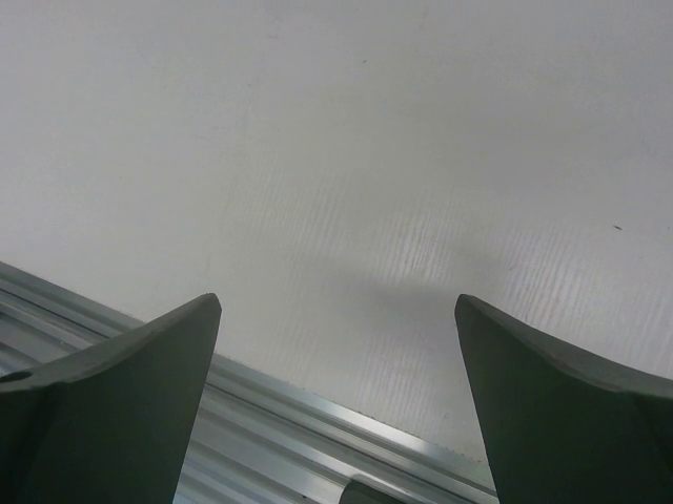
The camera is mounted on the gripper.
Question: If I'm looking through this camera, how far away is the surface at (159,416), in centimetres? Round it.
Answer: 10cm.

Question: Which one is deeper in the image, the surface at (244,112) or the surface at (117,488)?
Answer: The surface at (244,112).

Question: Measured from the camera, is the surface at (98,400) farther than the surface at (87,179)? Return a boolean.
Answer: False

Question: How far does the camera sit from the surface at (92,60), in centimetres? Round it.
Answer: 40cm.

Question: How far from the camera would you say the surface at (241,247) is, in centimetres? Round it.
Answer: 34cm.

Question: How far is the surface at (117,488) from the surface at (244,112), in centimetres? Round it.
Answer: 31cm.

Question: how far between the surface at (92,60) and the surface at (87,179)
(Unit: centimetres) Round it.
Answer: 12cm.

